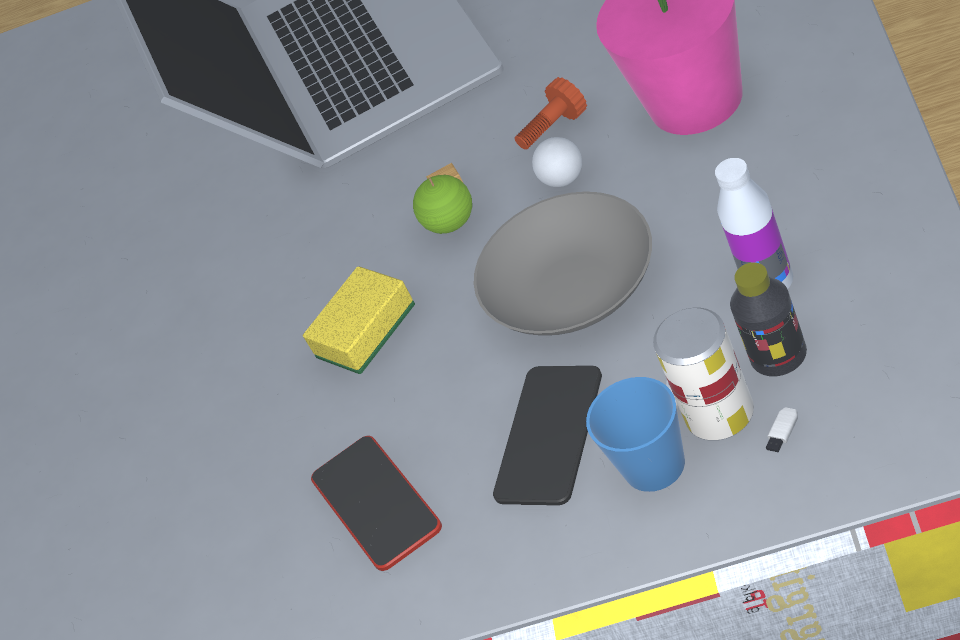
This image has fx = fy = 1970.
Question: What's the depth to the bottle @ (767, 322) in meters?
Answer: 1.79 m

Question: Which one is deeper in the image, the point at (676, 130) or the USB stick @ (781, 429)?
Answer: the point at (676, 130)

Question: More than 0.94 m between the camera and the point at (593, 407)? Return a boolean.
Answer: true

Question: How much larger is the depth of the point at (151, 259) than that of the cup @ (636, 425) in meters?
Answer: 0.43 m

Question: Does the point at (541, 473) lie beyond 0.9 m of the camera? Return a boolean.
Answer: true

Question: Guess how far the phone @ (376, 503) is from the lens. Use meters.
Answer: 1.90 m

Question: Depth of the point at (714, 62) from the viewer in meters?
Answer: 2.02 m

